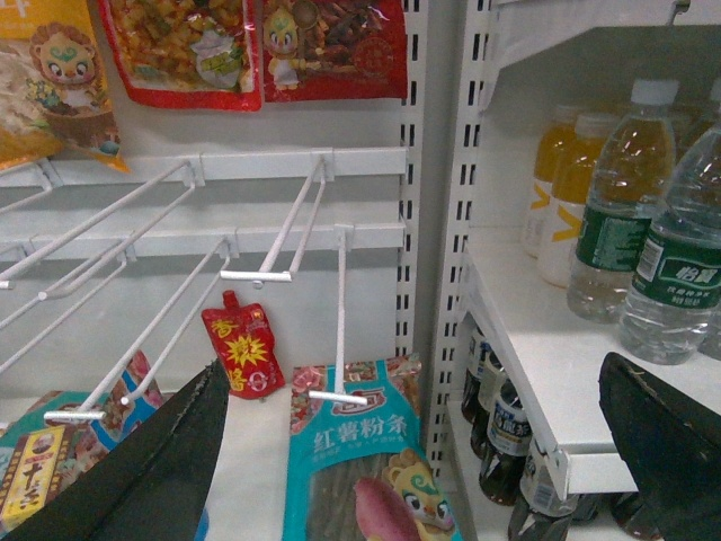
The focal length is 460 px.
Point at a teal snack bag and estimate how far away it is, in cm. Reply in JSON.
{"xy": [362, 485], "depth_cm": 51.8}
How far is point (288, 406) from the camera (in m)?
0.691
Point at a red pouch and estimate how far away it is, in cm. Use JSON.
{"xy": [239, 331], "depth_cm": 66.6}
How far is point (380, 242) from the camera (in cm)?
59.3
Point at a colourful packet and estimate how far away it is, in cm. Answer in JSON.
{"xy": [339, 50], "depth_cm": 44.2}
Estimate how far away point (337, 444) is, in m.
0.579
